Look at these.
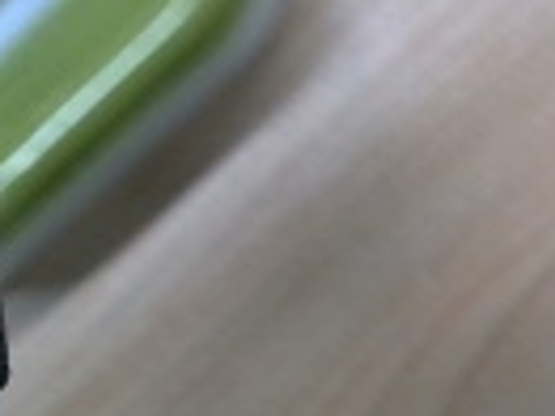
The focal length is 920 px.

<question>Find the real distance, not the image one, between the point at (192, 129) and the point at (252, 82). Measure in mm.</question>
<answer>The distance is about 12 millimetres.</answer>
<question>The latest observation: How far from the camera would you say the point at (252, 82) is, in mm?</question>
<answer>It's 149 millimetres away.</answer>
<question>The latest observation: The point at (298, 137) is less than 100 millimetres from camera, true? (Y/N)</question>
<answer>N</answer>
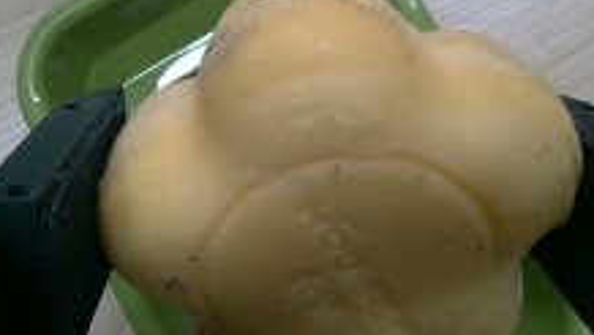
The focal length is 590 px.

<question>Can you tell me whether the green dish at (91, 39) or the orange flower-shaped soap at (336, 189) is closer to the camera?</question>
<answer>That would be the orange flower-shaped soap.</answer>
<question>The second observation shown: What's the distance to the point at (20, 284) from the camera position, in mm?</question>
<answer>I'd estimate 67 millimetres.</answer>
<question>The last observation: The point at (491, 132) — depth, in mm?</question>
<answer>Close to 63 millimetres.</answer>
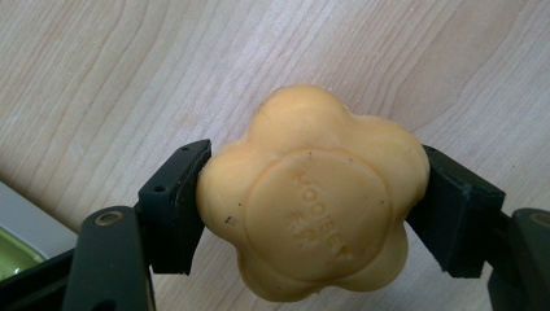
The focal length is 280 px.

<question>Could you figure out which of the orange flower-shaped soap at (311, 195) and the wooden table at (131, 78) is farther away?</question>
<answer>The wooden table is further away.</answer>
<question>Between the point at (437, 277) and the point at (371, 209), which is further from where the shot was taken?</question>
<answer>That would be the point at (437, 277).</answer>
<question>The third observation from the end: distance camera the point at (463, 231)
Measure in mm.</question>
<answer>I'd estimate 145 millimetres.</answer>
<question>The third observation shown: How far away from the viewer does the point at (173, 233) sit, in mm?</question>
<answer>It's about 68 millimetres away.</answer>
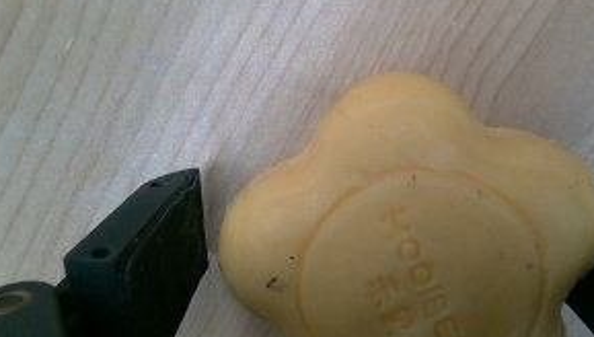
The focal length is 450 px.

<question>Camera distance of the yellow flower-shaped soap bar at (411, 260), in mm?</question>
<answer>Looks like 59 millimetres.</answer>
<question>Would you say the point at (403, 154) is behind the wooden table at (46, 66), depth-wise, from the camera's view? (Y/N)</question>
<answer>N</answer>
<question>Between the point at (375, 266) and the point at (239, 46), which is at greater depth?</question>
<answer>The point at (239, 46), by depth.</answer>
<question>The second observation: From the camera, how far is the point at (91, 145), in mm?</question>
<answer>It's roughly 76 millimetres from the lens.</answer>
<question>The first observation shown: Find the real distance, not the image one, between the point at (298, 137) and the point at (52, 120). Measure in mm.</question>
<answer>Close to 44 millimetres.</answer>
